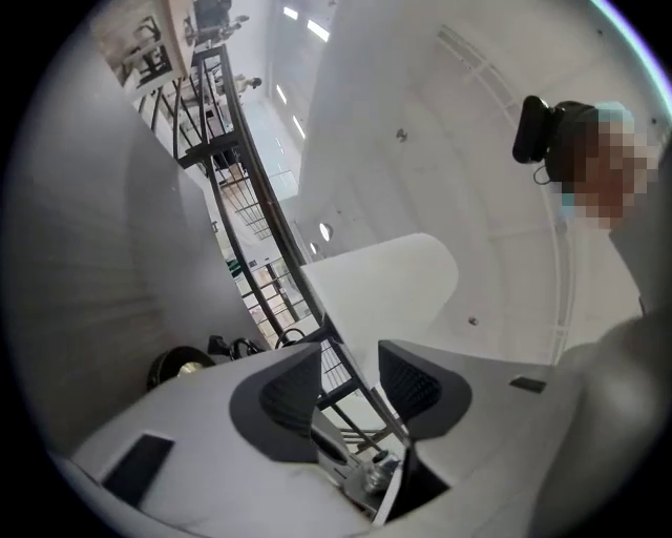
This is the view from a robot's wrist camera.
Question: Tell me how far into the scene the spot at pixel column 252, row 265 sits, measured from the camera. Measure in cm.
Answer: About 683.1 cm.

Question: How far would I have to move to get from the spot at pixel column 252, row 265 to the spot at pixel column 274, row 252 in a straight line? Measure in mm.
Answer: About 1204 mm.

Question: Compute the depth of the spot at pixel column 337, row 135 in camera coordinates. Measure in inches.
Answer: About 103.2 in.

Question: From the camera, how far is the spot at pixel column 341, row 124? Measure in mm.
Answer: About 2378 mm.

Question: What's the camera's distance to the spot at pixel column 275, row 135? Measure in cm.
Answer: About 396.1 cm.

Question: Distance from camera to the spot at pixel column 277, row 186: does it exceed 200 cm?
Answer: Yep.

